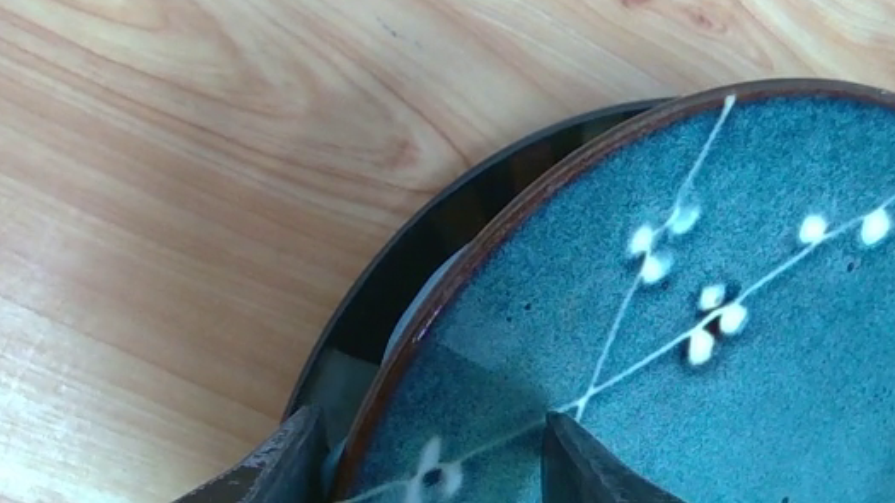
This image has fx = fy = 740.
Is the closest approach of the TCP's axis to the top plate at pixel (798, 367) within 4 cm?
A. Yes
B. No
B.
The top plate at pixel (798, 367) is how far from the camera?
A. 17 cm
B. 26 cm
A.
